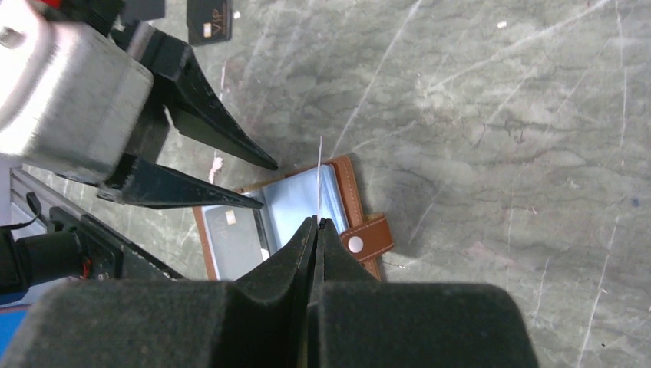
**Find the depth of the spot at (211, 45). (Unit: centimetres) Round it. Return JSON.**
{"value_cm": 29}

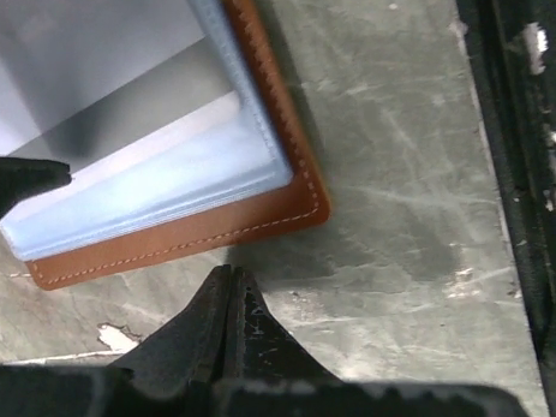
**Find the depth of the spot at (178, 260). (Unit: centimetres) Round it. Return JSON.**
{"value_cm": 16}

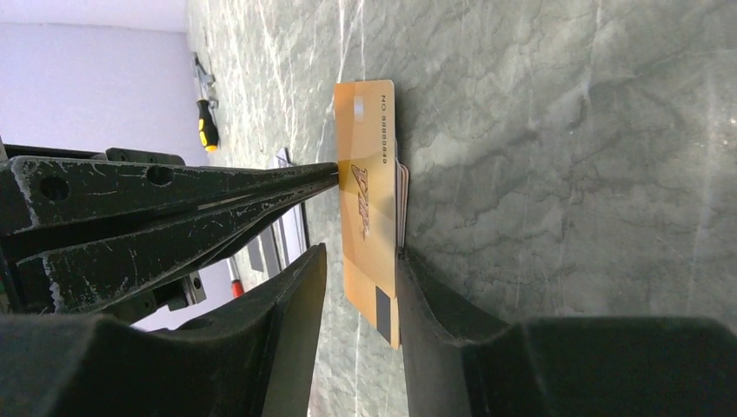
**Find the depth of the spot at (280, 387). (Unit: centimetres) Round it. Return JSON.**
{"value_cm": 7}

